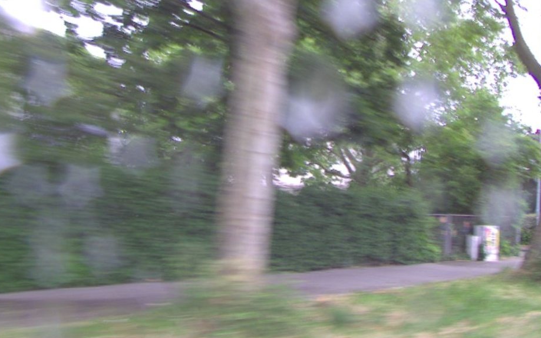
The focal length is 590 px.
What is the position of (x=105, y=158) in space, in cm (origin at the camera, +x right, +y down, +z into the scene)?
(-293, -17, 1031)

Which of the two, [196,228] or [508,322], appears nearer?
[508,322]

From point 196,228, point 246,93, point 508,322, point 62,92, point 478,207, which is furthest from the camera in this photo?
point 478,207

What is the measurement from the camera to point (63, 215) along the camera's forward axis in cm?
894

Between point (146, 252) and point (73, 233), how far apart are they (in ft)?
4.39

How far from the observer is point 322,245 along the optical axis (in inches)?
510

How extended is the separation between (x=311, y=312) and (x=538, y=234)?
24.2 ft

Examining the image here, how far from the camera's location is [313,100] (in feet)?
36.3

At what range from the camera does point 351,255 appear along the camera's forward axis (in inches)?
536

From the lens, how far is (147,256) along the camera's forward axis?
32.4ft

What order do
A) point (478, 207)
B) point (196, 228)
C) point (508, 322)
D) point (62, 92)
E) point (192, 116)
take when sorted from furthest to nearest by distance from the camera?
point (478, 207)
point (192, 116)
point (196, 228)
point (62, 92)
point (508, 322)

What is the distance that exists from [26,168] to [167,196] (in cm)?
248

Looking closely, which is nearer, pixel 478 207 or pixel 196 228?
pixel 196 228

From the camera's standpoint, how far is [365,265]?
45.6ft

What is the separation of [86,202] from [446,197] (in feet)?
40.5

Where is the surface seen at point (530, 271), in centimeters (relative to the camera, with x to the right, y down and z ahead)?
(576, 220, 1316)

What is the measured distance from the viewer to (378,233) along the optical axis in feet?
47.2

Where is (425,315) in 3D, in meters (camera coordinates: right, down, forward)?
(2.12, 1.93, 7.98)

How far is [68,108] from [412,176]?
16.0m

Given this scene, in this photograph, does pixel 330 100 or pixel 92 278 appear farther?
pixel 330 100

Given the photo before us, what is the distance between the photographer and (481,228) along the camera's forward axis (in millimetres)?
17712

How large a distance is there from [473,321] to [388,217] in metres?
6.97

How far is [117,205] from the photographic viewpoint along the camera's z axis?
9480 millimetres
